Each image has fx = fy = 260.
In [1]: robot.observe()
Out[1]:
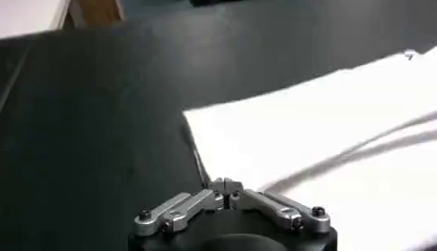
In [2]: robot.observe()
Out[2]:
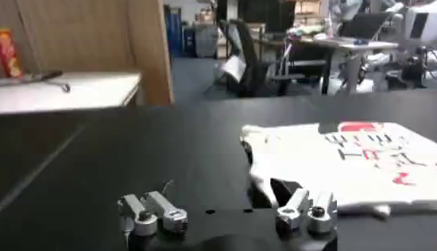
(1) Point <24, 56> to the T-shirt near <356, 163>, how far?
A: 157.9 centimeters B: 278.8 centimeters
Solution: A
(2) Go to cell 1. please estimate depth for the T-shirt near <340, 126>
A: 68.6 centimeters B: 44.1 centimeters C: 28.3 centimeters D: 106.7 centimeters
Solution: C
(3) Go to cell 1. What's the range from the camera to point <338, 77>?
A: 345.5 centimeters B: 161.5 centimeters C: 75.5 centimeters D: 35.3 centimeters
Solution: D
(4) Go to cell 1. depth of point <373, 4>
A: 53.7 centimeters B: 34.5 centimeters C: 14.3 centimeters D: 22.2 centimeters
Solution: A
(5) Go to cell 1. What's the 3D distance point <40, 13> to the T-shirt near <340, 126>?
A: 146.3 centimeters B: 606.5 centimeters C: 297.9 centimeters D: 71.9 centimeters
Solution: D
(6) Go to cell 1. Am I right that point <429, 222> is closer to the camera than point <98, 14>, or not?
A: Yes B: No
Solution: A
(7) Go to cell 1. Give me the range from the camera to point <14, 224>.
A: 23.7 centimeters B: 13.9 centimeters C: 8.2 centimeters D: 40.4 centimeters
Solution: A
